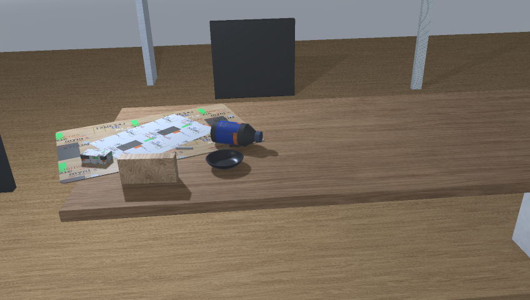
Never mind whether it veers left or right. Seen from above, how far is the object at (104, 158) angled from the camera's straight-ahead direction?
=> 79°.
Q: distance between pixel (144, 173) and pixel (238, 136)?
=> 26.9 centimeters.
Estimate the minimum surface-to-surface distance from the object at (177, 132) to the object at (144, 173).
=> 6.1 centimeters.
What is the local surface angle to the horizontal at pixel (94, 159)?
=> 90°.
